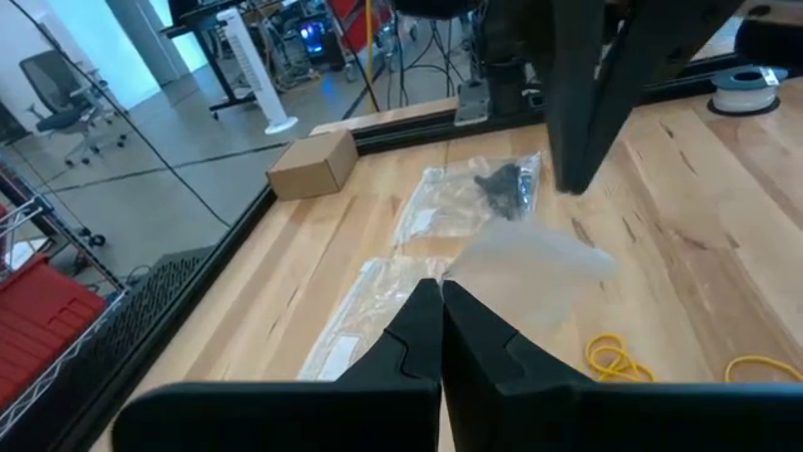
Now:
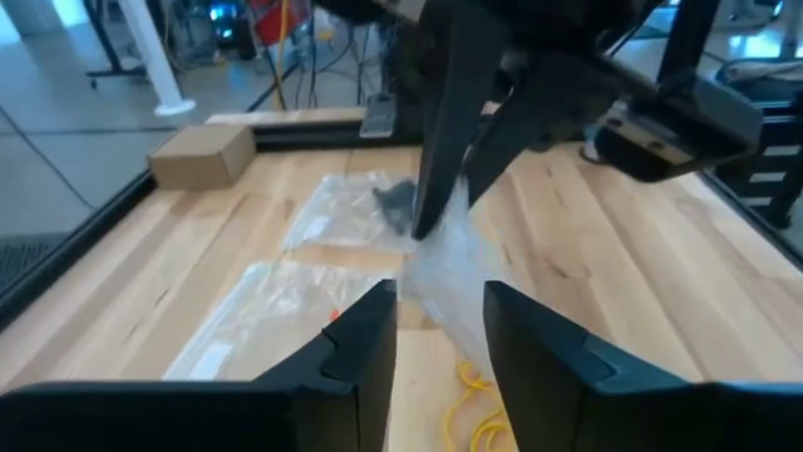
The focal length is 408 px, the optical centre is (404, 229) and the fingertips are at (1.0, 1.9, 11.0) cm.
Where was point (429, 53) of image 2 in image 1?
[529, 7]
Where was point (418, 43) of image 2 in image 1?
[511, 7]
